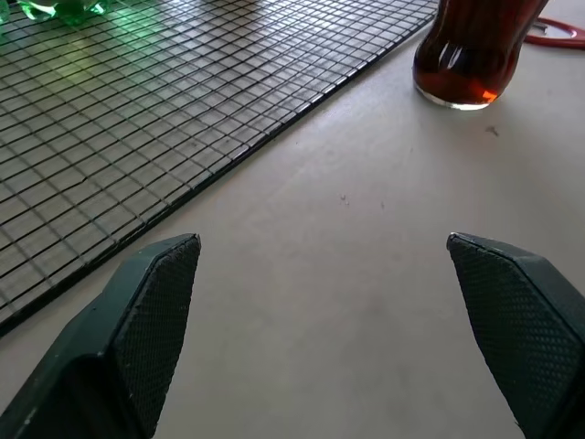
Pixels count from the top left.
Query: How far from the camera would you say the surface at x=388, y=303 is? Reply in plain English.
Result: The depth is 0.140 metres.
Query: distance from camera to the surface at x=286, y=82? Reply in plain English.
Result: Maybe 0.234 metres.
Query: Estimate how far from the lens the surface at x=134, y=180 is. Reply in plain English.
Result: I'd estimate 0.169 metres.
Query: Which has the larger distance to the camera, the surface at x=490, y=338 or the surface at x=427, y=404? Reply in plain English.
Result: The surface at x=427, y=404 is deeper.
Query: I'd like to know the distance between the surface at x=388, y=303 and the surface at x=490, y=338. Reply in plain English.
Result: I'd say 0.061 metres.
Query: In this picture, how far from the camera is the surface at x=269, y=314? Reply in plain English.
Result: Estimated at 0.135 metres.
